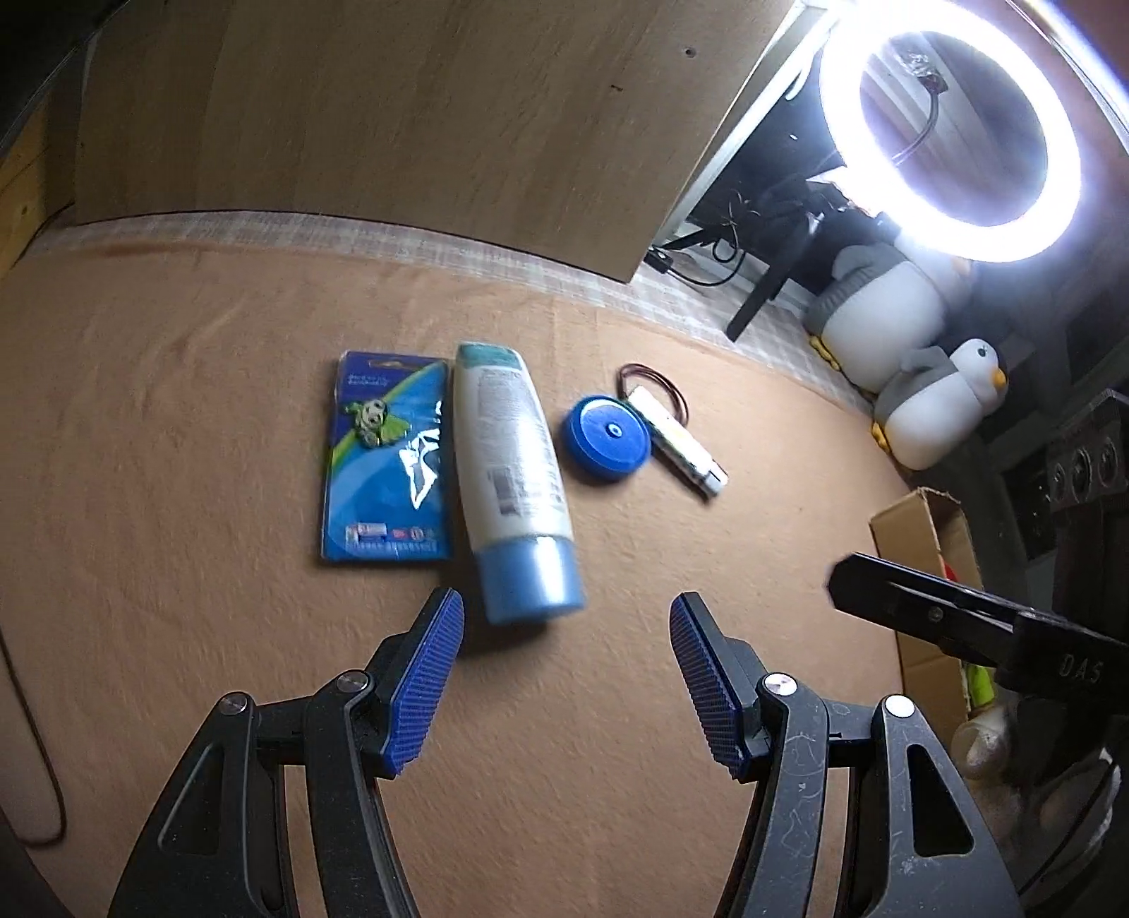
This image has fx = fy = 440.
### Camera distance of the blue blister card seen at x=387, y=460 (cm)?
Approximately 18.3 cm.

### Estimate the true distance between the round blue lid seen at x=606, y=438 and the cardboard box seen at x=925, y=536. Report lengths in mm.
306 mm or so.

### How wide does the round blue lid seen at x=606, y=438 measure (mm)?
Roughly 49 mm.

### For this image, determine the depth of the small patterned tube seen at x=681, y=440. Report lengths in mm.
I'd say 259 mm.

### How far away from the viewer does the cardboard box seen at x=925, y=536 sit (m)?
It's 0.284 m away.

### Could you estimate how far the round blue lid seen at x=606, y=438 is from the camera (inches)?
It's about 9.1 in away.

